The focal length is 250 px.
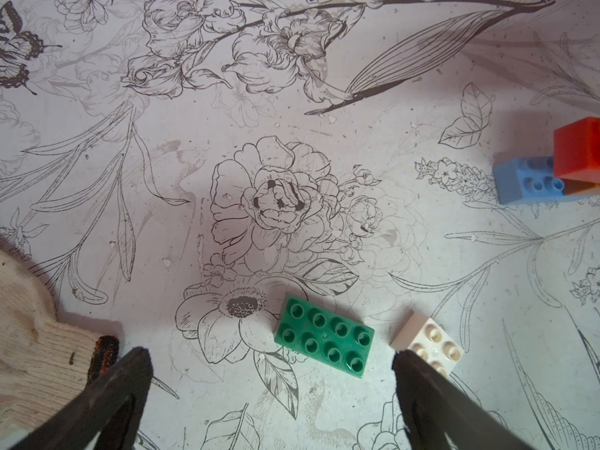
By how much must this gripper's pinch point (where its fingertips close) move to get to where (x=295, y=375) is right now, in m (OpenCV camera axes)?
(0.005, 0.055, 0.094)

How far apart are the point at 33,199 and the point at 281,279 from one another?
205mm

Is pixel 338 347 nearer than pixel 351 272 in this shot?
Yes

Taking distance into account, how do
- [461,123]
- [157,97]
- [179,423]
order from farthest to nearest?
[461,123], [157,97], [179,423]

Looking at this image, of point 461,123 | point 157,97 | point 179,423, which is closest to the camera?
point 179,423

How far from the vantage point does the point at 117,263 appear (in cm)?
18.1

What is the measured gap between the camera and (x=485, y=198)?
0.757 feet

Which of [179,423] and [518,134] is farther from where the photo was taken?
[518,134]

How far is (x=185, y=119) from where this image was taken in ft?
0.670

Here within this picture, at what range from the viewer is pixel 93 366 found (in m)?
0.159

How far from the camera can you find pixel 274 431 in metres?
0.182

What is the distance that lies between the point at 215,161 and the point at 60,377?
7.05 inches

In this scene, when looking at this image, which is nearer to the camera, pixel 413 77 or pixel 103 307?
pixel 103 307

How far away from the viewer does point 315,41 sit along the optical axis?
231mm

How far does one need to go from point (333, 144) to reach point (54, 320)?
245 millimetres

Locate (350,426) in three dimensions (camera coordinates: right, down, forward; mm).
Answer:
(36, 137, 190)

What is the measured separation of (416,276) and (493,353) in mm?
78

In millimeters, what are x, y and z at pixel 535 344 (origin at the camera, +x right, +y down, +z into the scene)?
(182, 87, 218)

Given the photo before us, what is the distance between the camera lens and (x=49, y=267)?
0.174 m

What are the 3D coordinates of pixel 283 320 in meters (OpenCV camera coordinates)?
(-0.012, 0.061, 0.174)

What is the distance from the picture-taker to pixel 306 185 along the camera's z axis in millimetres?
211

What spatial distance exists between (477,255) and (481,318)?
46 mm

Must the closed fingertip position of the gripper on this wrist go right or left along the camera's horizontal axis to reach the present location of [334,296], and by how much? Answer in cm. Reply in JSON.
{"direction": "right", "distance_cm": 3.6}

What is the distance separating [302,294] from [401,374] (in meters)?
0.108

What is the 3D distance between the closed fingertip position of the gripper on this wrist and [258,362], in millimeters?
105

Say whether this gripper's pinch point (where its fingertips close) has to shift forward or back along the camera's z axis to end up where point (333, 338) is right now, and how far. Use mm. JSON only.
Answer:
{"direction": "forward", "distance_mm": 82}

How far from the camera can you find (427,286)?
213 millimetres
